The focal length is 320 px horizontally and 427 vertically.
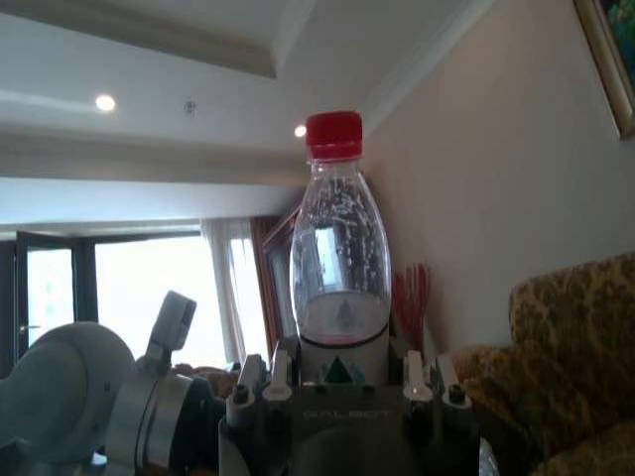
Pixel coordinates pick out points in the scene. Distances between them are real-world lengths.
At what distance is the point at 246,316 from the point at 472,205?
8.819ft

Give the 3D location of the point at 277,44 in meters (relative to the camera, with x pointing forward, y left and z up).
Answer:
(2.464, 0.325, 1.143)

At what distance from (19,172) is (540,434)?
3.376 meters

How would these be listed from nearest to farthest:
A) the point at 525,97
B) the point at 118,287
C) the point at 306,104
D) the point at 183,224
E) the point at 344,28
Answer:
the point at 525,97
the point at 344,28
the point at 306,104
the point at 118,287
the point at 183,224

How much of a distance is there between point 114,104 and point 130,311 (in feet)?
6.105

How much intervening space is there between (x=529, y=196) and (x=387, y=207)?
1174 millimetres

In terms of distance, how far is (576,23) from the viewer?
5.791 feet

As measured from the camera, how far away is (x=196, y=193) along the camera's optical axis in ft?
10.678

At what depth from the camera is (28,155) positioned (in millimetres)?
2375

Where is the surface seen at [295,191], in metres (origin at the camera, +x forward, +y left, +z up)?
(3.820, 0.291, 0.456)

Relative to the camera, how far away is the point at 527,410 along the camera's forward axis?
4.314ft

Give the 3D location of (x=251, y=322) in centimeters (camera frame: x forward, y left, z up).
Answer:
(390.7, 82.6, -72.1)

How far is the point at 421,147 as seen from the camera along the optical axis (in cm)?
266.3

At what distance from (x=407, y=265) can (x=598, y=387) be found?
151.2 centimetres

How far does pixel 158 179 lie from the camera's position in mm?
2885

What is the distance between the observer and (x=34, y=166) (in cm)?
238.9

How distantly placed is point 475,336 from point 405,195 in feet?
3.387

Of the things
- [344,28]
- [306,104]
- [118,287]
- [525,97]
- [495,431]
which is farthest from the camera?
[118,287]

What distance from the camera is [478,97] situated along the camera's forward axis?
2243 millimetres

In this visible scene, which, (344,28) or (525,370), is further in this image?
(344,28)

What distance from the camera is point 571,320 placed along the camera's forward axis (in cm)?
155.6

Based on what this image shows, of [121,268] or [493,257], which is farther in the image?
[121,268]

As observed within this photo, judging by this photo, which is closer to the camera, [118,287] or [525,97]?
[525,97]
